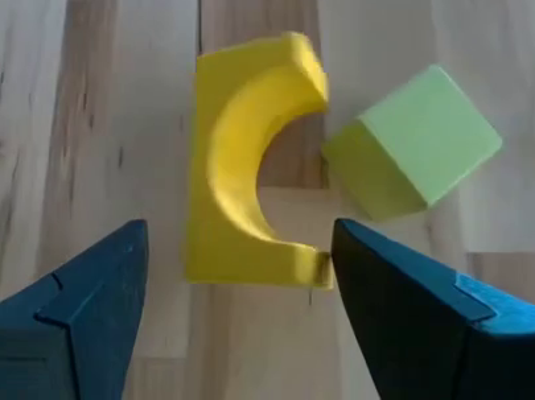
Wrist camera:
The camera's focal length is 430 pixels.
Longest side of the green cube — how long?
4.2 centimetres or so.
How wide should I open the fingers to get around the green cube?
Roughly 2.9 centimetres.
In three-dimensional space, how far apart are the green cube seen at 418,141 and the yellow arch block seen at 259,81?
Best guess: 4.6 centimetres.
